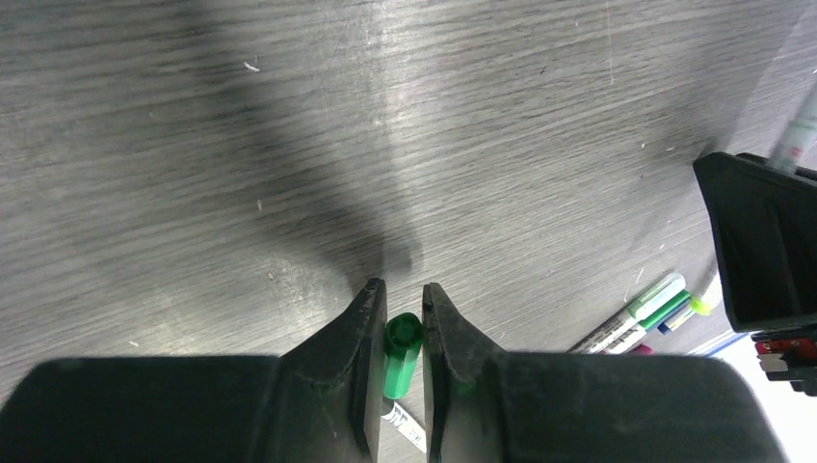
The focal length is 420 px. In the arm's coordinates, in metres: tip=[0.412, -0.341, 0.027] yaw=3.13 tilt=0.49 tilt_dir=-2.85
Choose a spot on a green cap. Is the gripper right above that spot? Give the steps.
Green cap: pixel (404, 328)
Where the gripper would land: (395, 274)
Offset right in the picture ≈ -0.009 m (measured parallel to the ground, though from here the point appears right of the landing spot)
Offset up in the picture ≈ 0.003 m
Picture right, in the arm's axes = (cos(yaw), sin(yaw)) = (cos(3.13), sin(3.13)) = (-1.000, 0.012)
Picture up, in the arm's axes = (-sin(yaw), cos(yaw)) = (-0.012, -1.000)
Move = offset right * picture right + offset up * picture up = -0.009 * (-1.000, 0.012) + 0.003 * (-0.012, -1.000) = (0.009, -0.003) m
Target = tip + move = (0.412, -0.341) + (0.009, -0.003) = (0.421, -0.344) m
Length of the move = sqrt(0.009^2 + (-0.003)^2) = 0.009 m
Lined up (within 0.02 m)? 0.009 < 0.02, so yes
